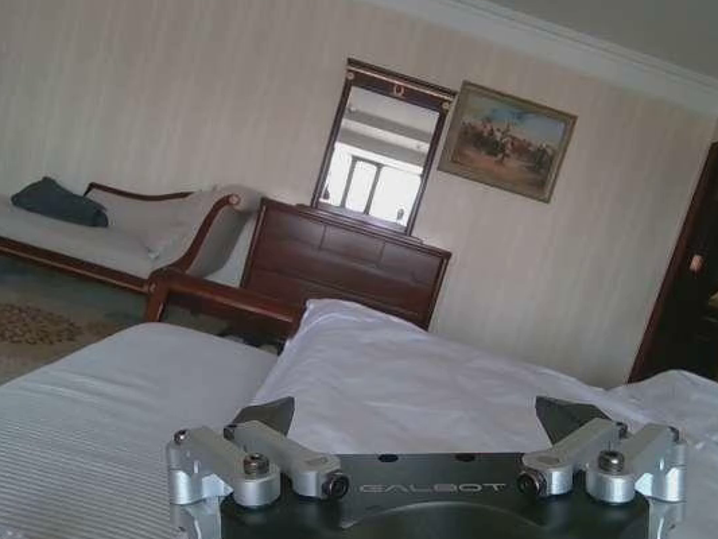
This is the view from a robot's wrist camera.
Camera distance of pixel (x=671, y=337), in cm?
346.8
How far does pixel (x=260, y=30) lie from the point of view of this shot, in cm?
350.6
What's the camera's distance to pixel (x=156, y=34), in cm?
351.2
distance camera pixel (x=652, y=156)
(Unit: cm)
353.2
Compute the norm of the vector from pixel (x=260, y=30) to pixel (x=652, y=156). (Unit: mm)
2740
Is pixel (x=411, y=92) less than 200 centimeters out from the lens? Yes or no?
No
